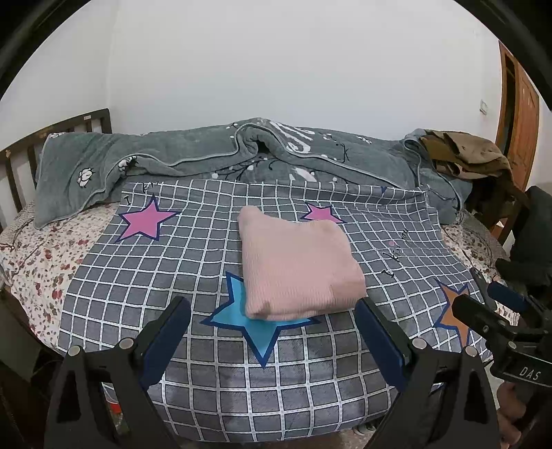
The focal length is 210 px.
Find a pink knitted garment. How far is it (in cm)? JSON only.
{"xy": [297, 266], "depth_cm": 32.0}
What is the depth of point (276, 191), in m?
0.617
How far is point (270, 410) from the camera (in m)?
0.221
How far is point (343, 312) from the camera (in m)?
0.321
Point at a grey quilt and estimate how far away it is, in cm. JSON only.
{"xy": [207, 155], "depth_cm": 59.6}
